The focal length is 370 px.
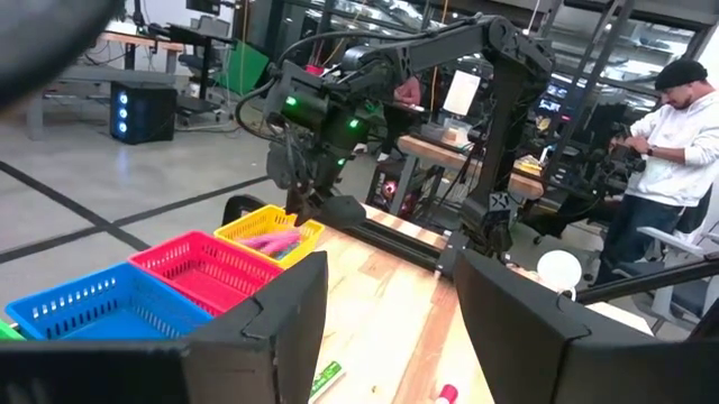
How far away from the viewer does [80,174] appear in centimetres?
241.2

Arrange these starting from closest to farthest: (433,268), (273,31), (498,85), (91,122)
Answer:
1. (498,85)
2. (433,268)
3. (91,122)
4. (273,31)

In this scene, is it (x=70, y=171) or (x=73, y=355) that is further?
(x=70, y=171)

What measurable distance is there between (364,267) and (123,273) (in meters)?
0.368

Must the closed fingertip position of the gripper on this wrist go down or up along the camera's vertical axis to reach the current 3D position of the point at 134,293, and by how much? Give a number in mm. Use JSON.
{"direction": "down", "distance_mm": 81}

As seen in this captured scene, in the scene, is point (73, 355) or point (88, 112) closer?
point (73, 355)

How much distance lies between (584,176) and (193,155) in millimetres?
3104

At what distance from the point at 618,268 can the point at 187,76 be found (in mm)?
4312

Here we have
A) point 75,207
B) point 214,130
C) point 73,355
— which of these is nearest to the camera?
point 73,355

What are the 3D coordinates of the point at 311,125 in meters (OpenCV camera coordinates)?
(-0.062, -0.100, 0.452)

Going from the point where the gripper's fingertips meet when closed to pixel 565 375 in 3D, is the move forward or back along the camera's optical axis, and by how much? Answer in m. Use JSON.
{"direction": "back", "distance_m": 0.050}

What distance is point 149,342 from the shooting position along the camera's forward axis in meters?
0.035

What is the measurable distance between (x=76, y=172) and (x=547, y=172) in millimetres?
2993

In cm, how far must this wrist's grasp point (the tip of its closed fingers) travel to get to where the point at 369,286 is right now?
49.9

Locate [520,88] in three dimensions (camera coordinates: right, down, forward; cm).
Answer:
(23.0, -17.0, 52.4)

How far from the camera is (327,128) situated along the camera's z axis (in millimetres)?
469

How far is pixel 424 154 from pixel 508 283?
1.912 meters

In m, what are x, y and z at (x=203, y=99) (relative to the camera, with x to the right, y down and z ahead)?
(-1.849, -1.243, 4.239)

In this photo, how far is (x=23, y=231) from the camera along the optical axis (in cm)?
174.8

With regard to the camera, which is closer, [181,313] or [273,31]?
[181,313]

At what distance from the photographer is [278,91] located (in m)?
0.433

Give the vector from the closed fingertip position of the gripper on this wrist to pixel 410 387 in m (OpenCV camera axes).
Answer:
(0.047, 0.195, 0.316)

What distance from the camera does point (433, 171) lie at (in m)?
2.868

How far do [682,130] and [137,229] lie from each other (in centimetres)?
289.7

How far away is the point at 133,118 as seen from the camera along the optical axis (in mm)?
3052

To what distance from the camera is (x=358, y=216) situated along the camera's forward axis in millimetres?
510

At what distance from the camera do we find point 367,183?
3.626 m
